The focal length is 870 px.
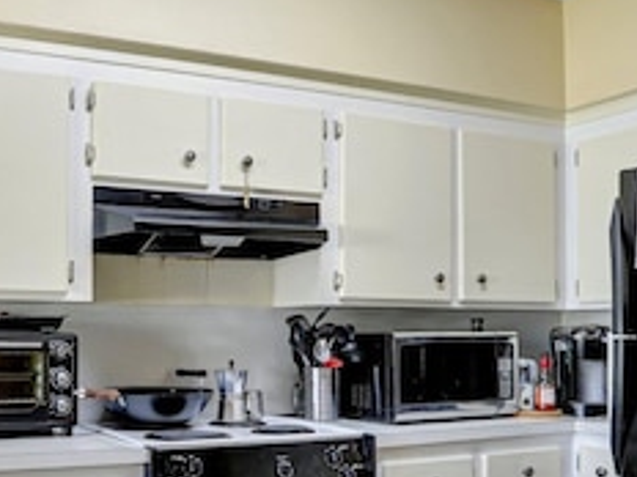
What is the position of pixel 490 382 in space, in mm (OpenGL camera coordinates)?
(604, -528, -3198)

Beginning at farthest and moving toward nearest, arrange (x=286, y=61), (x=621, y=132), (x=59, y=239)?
(x=621, y=132) → (x=286, y=61) → (x=59, y=239)

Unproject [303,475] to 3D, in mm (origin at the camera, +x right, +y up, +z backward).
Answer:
(-48, -702, -2517)

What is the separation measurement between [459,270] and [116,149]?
4.51 feet

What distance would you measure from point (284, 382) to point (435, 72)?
1237 millimetres

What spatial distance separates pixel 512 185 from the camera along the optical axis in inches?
137

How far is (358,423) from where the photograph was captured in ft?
9.59

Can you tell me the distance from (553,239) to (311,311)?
39.7 inches

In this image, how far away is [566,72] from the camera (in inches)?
144

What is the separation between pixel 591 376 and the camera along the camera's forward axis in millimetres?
3364

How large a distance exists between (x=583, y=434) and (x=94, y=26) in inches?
84.3

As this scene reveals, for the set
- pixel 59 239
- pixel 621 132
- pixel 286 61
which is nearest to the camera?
pixel 59 239

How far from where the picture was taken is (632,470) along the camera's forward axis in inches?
108

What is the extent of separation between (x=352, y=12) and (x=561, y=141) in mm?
1077

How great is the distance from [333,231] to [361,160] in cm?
27

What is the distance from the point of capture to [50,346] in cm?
239

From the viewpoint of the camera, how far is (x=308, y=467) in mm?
2534

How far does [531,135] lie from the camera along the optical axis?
3577mm

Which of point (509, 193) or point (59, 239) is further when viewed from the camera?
point (509, 193)

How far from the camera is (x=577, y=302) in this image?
11.5 ft

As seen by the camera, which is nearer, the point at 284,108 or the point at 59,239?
the point at 59,239

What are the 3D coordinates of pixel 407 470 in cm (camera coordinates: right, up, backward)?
(28, -74, -276)
